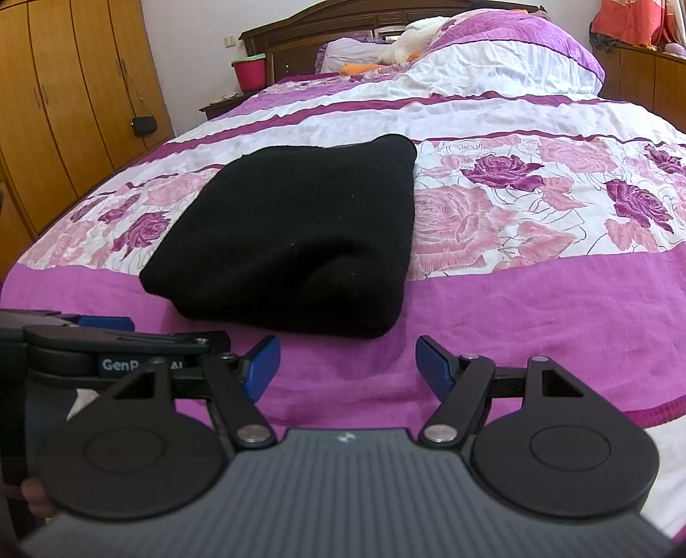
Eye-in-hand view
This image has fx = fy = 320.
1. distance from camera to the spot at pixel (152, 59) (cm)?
193.9 cm
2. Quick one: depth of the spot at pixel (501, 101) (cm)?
48.9 cm
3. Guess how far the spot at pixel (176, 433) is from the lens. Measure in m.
0.051 m
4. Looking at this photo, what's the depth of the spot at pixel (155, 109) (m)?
2.104 m
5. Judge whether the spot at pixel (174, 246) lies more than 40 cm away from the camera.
no
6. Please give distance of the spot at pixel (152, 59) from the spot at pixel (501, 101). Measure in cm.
286.6 cm
